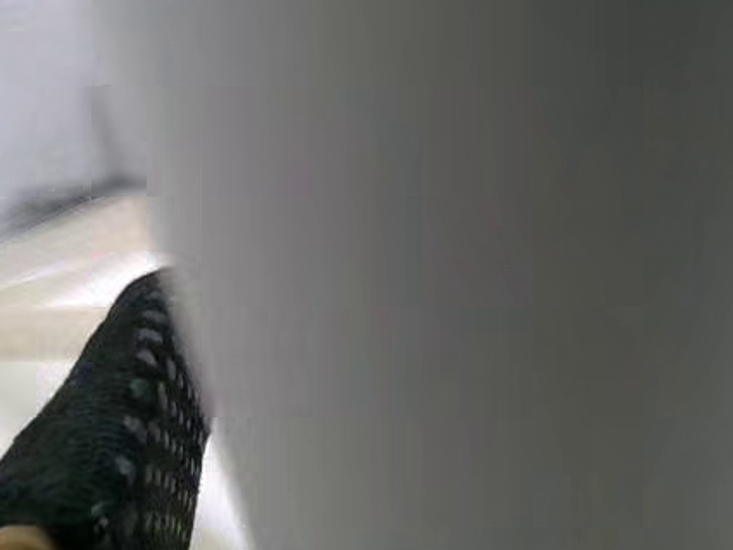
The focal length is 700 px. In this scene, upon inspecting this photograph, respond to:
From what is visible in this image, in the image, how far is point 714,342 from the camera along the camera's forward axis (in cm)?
5.7

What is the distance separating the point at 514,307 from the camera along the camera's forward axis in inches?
2.09

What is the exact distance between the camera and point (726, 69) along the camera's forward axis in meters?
0.049

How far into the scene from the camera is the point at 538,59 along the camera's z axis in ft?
0.153

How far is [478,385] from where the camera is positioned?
0.056 meters

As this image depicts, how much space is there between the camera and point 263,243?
0.057 meters

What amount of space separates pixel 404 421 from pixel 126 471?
0.082ft

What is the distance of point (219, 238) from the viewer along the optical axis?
0.194 ft

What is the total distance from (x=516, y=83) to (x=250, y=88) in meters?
0.019

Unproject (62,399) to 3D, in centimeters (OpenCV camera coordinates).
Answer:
(-3.0, 1.2, 6.5)

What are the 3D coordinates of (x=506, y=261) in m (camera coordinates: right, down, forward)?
(0.010, -0.001, 0.052)

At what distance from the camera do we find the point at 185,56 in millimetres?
53

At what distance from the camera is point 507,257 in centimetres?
5.2

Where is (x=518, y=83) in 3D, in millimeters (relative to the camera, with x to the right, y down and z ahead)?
(10, -13, 47)
